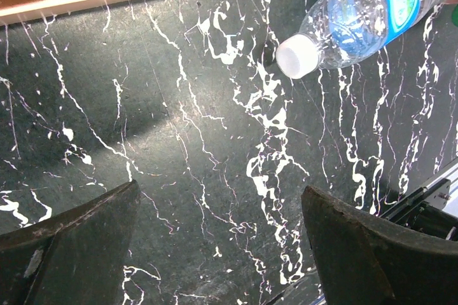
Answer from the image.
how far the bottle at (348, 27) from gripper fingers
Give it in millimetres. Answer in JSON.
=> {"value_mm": 159}
